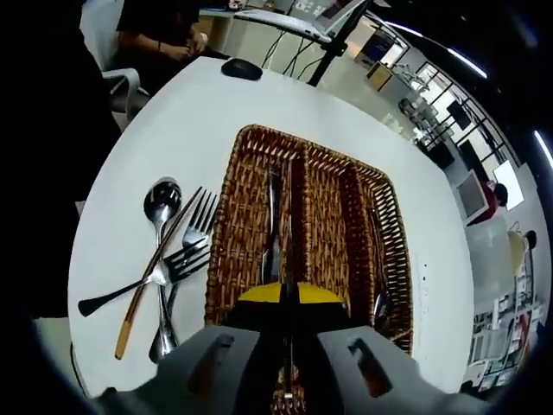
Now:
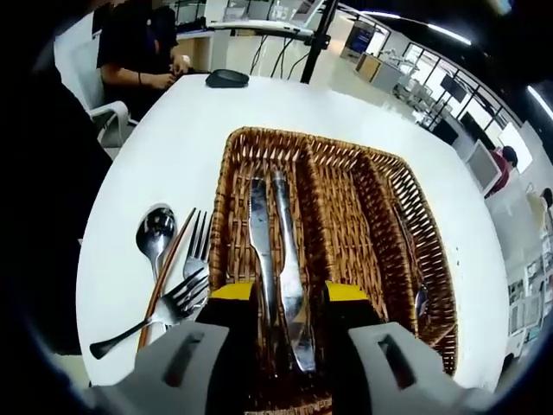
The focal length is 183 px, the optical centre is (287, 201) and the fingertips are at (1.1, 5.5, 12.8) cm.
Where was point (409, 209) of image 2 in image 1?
[384, 220]
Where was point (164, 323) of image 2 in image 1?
[159, 284]
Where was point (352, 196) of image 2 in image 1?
[336, 199]
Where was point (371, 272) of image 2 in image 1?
[341, 267]
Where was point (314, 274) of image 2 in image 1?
[293, 258]
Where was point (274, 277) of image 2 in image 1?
[259, 256]
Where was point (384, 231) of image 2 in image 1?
[358, 234]
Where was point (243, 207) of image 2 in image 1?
[241, 192]
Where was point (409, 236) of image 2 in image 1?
[381, 244]
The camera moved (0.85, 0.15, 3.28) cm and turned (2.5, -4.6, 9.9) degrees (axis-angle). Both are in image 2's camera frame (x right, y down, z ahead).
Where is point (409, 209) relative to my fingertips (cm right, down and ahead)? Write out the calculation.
In image 1: (384, 220)
Lens distortion: too large to triangulate
Depth: about 22.7 cm
Right of the camera: about 18.1 cm
Down from the camera: about 1.2 cm
Offset = (right, down, depth) - fingertips = (18.1, 1.2, 22.7) - (1.1, 5.5, 12.8) = (17.0, -4.3, 9.9) cm
If I closed now, would that point be between the fingertips? no
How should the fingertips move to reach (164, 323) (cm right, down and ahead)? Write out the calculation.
In image 1: (159, 284)
Lens distortion: too large to triangulate
Depth: about 10.3 cm
Right of the camera: about -10.6 cm
Down from the camera: about 10.6 cm
Offset = (right, down, depth) - fingertips = (-10.6, 10.6, 10.3) - (1.1, 5.5, 12.8) = (-11.7, 5.1, -2.5) cm
If I closed now, would that point be between the fingertips? no
